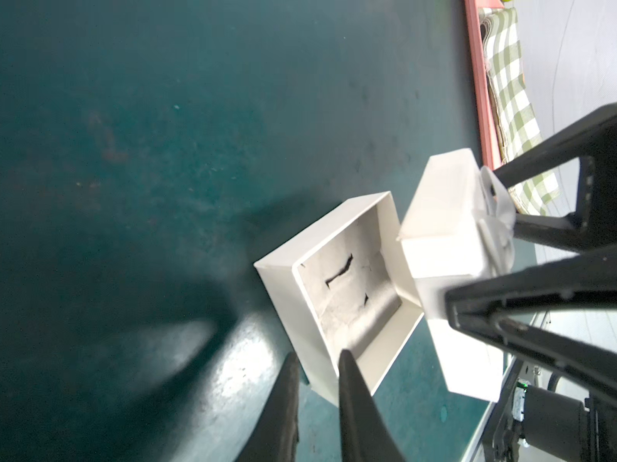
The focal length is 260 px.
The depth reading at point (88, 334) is 8.3 cm.
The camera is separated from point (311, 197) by 14.0 cm.
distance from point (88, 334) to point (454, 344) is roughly 12.9 cm
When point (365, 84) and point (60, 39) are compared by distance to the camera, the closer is point (60, 39).
